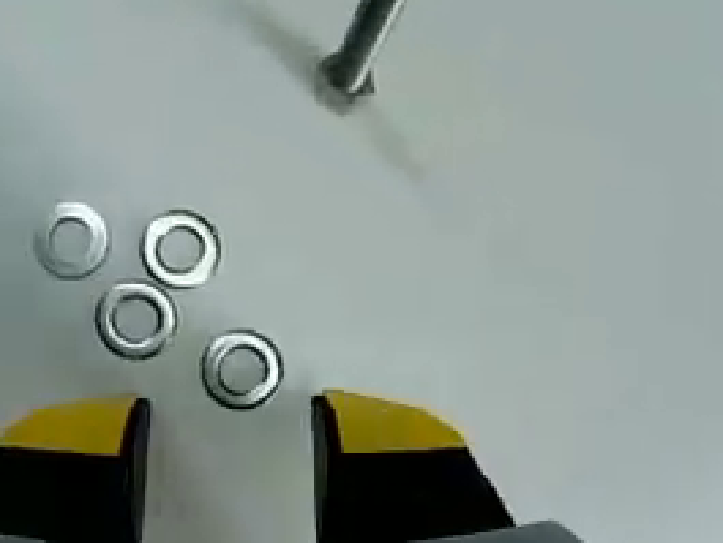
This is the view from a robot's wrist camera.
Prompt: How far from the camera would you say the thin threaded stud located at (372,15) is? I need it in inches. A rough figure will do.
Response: It's roughly 5 in from the lens.

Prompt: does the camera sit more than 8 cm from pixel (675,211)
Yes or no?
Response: Yes

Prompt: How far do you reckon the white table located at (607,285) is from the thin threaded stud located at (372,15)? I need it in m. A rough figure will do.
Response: 0.11 m or so.

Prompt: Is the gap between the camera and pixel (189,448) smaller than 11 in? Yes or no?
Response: Yes

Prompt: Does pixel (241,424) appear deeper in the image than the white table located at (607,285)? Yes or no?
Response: No

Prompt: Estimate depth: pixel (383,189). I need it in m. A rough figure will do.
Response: About 0.15 m from the camera.

